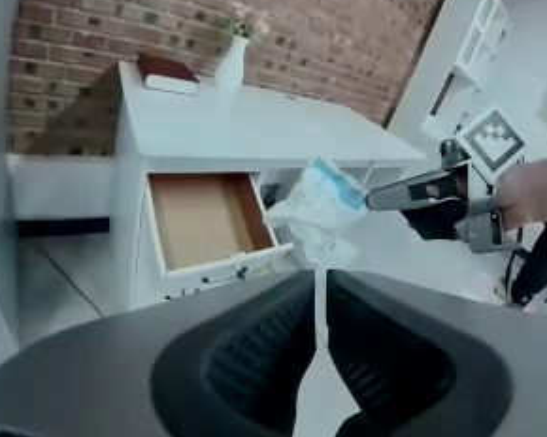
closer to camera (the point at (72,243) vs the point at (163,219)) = the point at (163,219)
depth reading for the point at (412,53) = 6 feet
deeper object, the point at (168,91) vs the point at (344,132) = the point at (344,132)
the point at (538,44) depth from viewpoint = 5 feet
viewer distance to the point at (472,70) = 6 feet
